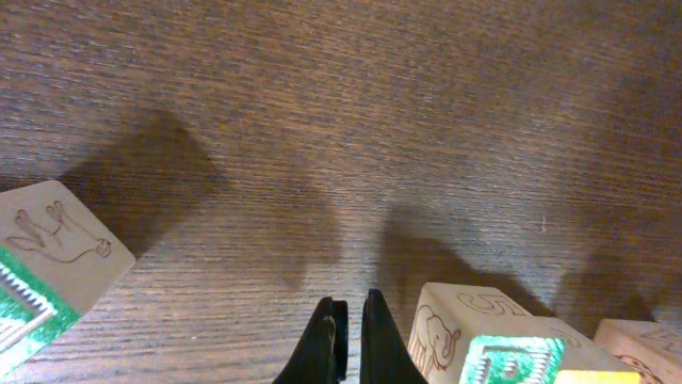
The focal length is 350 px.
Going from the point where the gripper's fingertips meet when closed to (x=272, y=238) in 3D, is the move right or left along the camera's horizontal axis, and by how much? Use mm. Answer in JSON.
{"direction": "left", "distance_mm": 20}

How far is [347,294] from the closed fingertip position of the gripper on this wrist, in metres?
0.02

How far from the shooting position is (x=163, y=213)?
97mm

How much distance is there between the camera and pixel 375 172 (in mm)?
108

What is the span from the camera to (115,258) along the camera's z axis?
9.0 cm

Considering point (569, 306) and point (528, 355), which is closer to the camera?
point (528, 355)

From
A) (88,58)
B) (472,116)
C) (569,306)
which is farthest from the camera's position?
(569,306)

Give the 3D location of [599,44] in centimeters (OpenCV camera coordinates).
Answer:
(8.7, -5.0, 11.5)

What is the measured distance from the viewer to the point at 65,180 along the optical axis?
0.298ft

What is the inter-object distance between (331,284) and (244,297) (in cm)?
2.7

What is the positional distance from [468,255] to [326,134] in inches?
2.53

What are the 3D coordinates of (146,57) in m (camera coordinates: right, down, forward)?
(-0.051, -0.035, 0.090)

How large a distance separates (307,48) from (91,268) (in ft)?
0.26

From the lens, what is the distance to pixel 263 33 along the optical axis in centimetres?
9.4

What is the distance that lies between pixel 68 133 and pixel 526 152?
0.450 feet

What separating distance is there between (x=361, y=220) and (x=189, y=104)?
0.06 metres

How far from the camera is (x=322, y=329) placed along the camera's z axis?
0.08 meters

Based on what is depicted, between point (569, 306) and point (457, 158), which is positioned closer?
point (457, 158)

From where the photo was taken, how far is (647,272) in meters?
0.14

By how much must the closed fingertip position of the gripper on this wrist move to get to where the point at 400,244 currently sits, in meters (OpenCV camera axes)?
(0.020, -0.017, 0.019)

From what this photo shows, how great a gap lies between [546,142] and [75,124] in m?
0.14

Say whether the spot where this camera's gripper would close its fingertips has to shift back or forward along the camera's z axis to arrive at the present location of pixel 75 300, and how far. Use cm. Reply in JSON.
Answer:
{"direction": "back", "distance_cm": 2.5}

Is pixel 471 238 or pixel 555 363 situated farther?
pixel 471 238

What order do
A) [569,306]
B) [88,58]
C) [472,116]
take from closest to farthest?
1. [88,58]
2. [472,116]
3. [569,306]

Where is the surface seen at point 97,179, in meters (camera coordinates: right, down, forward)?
(-0.066, -0.003, 0.093)

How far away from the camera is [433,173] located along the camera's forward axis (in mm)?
112

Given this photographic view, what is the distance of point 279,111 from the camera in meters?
0.10
